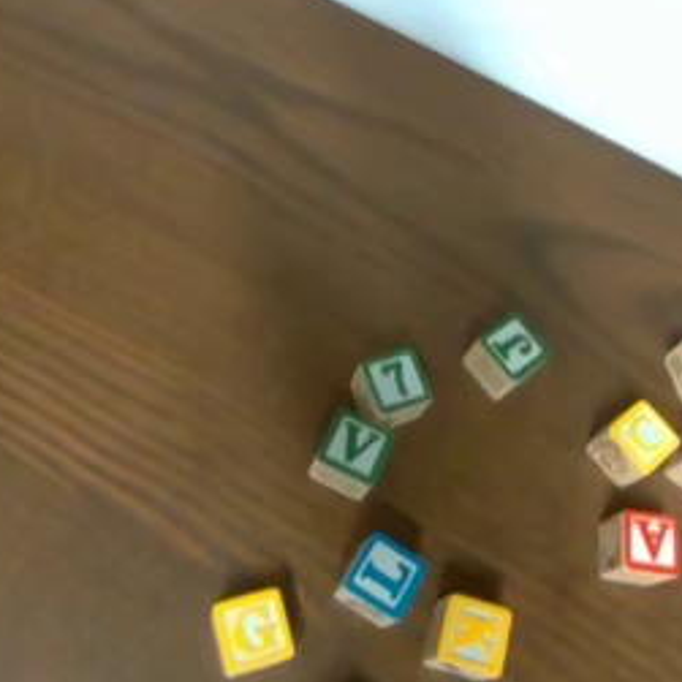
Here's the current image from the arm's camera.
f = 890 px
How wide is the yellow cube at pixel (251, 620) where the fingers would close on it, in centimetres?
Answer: 3.0 centimetres.
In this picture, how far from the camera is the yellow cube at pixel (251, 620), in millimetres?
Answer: 382 millimetres.
